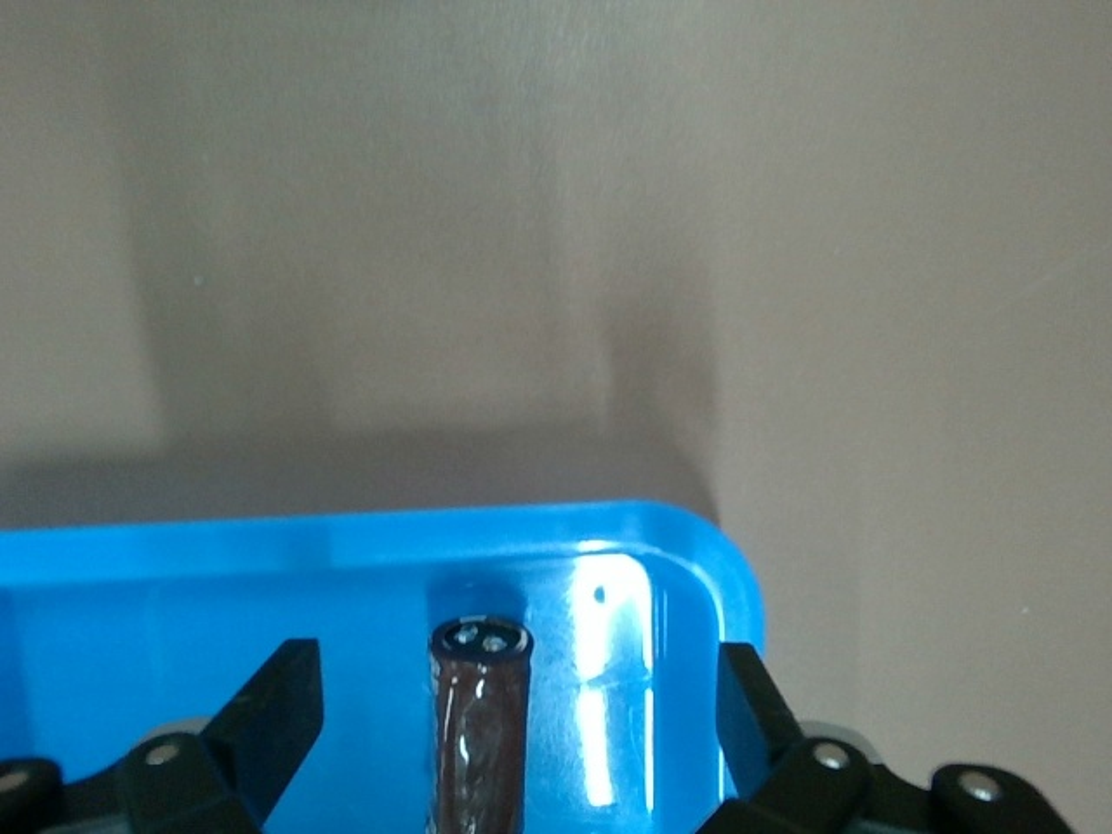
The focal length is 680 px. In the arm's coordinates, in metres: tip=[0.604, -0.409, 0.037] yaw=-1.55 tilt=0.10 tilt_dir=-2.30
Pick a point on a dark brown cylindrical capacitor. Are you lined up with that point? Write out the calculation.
Dark brown cylindrical capacitor: at (480, 652)
Going straight down, the gripper lands at: (518, 628)
Error right in the picture ~ -0.010 m
Error up in the picture ~ -0.003 m
Picture right, in the arm's axes = (cos(yaw), sin(yaw)) = (cos(-1.55), sin(-1.55)) = (0.021, -1.000)
Picture up, in the arm's axes = (-sin(yaw), cos(yaw)) = (1.000, 0.021)
Move = error right * picture right + error up * picture up = -0.010 * (0.021, -1.000) + (-0.003) * (1.000, 0.021) = (-0.003, 0.010) m
New position = tip + move = (0.604, -0.409) + (-0.003, 0.010) = (0.601, -0.399) m
Length of the move = sqrt((-0.003)**2 + 0.010**2) = 0.010 m
Lined up (within 0.02 m)? 0.010 < 0.02, so yes
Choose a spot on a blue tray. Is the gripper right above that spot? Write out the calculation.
Blue tray: at (132, 626)
Going straight down, the gripper lands at: (518, 628)
Error right in the picture ~ -0.114 m
Error up in the picture ~ -0.001 m
Picture right, in the arm's axes = (cos(yaw), sin(yaw)) = (cos(-1.55), sin(-1.55)) = (0.021, -1.000)
Picture up, in the arm's axes = (-sin(yaw), cos(yaw)) = (1.000, 0.021)
Move = error right * picture right + error up * picture up = -0.114 * (0.021, -1.000) + (-0.001) * (1.000, 0.021) = (-0.003, 0.114) m
New position = tip + move = (0.604, -0.409) + (-0.003, 0.114) = (0.601, -0.295) m
Length of the move = sqrt((-0.003)**2 + 0.114**2) = 0.114 m
Lined up (within 0.02 m)? 0.114 >= 0.02, so no
